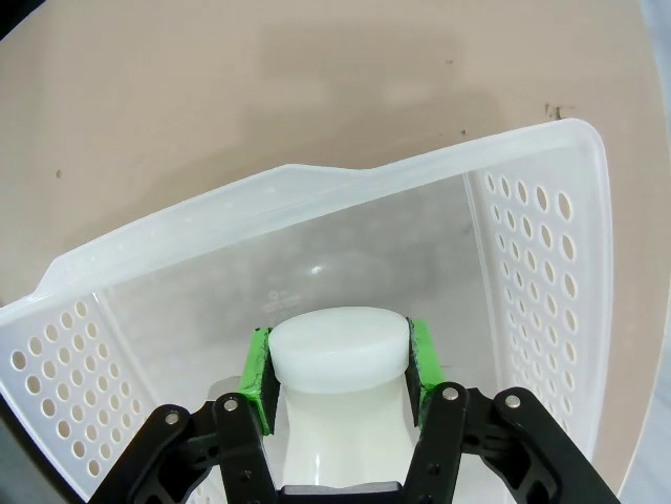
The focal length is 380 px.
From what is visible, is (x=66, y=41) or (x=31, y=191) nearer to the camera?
(x=66, y=41)

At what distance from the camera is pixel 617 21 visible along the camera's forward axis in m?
0.121

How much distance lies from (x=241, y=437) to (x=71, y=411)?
0.347 feet

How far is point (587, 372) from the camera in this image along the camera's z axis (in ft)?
0.313

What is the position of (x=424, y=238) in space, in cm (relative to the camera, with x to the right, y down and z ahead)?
(3.7, -0.9, 15.7)

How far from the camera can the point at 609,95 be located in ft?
0.440

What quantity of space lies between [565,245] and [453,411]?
2.20 inches

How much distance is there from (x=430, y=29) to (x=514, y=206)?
0.077 metres

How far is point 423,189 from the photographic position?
151mm

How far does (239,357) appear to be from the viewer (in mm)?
176

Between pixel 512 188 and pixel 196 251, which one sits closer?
pixel 196 251

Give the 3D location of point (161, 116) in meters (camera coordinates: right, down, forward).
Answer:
(-0.073, -0.060, 0.140)

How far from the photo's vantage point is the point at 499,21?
0.127m

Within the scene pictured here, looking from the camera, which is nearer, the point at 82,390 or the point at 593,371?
the point at 593,371

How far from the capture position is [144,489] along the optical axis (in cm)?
7.2

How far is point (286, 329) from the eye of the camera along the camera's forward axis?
140 mm

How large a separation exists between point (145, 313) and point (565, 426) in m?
0.191

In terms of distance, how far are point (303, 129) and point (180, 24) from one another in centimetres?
7.1

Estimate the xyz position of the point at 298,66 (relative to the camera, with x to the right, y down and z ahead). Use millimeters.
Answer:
(-15, -75, 135)

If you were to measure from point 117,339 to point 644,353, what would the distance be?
312mm

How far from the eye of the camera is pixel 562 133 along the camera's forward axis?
72mm

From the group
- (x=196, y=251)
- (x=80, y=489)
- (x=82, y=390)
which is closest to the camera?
(x=196, y=251)

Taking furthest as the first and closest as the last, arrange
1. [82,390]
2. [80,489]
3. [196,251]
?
[82,390], [80,489], [196,251]
